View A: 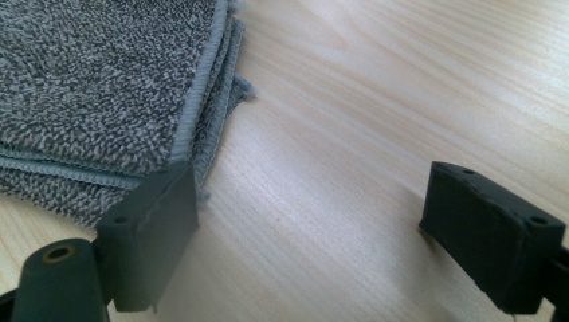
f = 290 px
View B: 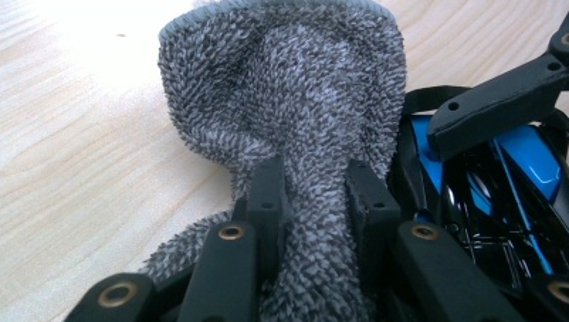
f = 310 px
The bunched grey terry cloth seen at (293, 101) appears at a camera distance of 0.089 m.
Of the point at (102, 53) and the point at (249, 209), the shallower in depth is the point at (249, 209).
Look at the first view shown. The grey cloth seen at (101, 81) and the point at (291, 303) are 0.101 m apart.
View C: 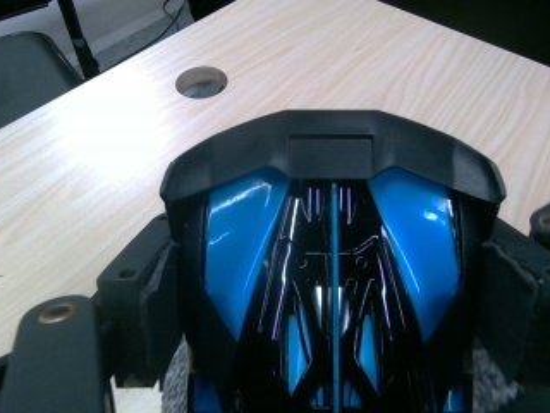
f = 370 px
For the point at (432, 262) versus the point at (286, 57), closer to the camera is the point at (432, 262).
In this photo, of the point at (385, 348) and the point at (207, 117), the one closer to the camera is the point at (385, 348).
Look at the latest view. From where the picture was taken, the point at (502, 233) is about 0.075 m away.
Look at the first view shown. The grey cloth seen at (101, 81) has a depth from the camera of 0.104 m.
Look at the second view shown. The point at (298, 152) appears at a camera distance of 0.084 m.
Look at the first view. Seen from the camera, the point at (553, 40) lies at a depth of 0.145 m.
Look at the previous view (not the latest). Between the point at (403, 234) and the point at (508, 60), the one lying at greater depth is the point at (508, 60).
